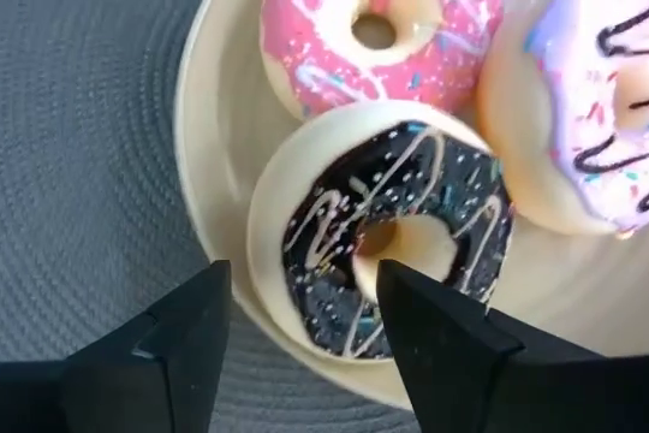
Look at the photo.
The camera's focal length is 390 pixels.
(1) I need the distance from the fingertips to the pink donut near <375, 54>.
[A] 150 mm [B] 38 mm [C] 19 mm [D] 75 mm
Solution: D
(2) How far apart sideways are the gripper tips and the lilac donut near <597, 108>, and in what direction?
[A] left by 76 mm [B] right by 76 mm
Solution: B
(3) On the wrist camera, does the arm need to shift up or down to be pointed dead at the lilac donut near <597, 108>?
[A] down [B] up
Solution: B
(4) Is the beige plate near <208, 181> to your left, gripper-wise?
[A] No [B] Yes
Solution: B
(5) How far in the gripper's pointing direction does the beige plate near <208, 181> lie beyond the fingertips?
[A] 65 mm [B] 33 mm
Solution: B
